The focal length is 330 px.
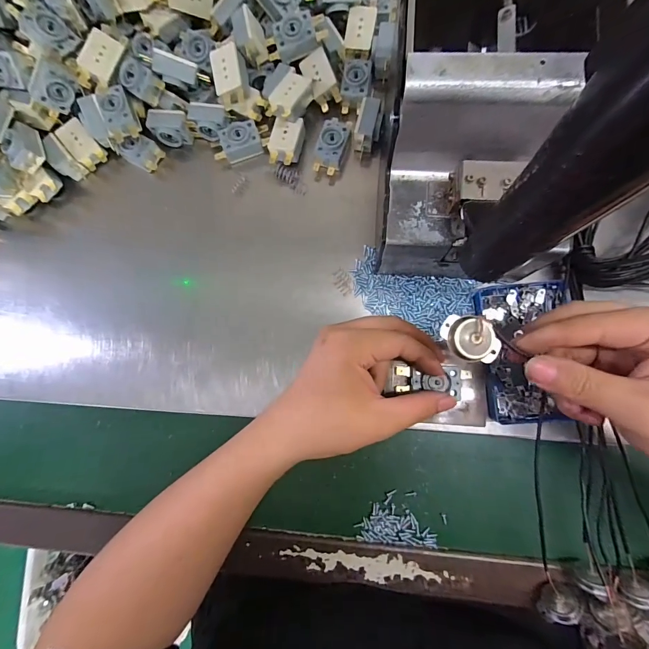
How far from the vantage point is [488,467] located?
300 mm

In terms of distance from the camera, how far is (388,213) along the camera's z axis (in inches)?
9.12

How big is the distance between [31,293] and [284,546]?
35.1cm

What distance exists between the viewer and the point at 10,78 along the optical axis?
300 millimetres

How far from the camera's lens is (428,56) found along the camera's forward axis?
0.568ft

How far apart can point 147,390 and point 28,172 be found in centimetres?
23.9

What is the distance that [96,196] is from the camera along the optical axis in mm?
360

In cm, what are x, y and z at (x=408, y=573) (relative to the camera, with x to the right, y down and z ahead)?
(7.3, 21.5, 28.7)

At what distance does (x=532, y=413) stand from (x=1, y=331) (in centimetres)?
49.3

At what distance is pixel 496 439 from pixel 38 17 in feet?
1.786

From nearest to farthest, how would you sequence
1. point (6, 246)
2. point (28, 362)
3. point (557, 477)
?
point (557, 477) < point (28, 362) < point (6, 246)

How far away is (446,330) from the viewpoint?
19.7 centimetres

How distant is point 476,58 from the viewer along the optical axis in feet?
0.553

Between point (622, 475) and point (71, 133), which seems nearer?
point (622, 475)

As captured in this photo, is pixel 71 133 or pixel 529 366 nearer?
pixel 529 366

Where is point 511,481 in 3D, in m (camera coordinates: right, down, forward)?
(0.167, 0.140, 0.297)

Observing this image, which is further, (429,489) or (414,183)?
(429,489)

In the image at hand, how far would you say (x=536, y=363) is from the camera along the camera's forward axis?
19.1 cm

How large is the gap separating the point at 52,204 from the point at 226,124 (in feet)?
0.682

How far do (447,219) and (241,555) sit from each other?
1.087ft

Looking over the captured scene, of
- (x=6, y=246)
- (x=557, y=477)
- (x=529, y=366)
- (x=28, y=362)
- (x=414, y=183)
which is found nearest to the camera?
(x=529, y=366)

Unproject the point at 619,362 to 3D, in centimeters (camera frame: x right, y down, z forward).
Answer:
(17.9, 2.3, 20.2)

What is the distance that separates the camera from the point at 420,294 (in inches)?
11.60
